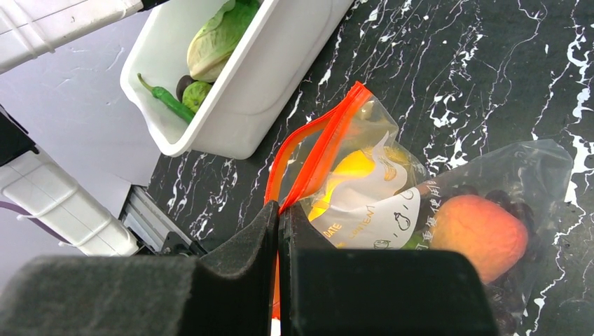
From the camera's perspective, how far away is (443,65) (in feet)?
1.19

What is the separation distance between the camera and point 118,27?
2.001 feet

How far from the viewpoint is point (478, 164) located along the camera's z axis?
316 millimetres

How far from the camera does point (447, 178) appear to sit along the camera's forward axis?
1.082 ft

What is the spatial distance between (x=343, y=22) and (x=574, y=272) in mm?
416

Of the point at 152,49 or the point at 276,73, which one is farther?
the point at 152,49

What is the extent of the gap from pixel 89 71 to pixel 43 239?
14.62 inches

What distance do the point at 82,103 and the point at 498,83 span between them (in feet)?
2.35

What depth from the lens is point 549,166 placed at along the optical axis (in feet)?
0.92

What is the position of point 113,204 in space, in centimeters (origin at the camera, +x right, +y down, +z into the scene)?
(-44.5, 8.0, 72.9)

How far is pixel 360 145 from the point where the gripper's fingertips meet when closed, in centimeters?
5.1

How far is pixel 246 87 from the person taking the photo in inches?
16.21

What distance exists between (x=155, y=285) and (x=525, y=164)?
352 mm

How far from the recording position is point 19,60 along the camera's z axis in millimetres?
295

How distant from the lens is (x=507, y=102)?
31.3 centimetres

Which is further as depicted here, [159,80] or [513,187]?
[159,80]

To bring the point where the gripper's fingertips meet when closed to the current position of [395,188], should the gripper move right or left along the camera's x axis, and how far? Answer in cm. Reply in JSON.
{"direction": "right", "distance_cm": 5.9}

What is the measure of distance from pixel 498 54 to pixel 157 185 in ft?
2.20

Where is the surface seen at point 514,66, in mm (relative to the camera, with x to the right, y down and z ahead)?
(229, -111, 316)

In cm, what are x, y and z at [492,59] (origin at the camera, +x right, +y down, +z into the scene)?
(21.5, -12.3, 33.1)

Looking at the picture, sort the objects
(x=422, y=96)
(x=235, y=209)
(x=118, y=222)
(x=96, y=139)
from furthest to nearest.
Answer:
(x=96, y=139) → (x=235, y=209) → (x=118, y=222) → (x=422, y=96)

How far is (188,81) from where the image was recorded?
0.60 m

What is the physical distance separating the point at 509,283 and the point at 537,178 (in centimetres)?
10.2

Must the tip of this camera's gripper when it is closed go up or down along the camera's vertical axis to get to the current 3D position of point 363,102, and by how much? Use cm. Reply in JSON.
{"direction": "up", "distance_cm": 5.5}

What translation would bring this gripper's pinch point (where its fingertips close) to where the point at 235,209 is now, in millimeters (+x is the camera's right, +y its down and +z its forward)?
(-97, 49, 370)

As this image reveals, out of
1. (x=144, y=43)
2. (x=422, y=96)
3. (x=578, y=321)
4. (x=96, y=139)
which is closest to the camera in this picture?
(x=578, y=321)

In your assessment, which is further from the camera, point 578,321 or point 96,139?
point 96,139
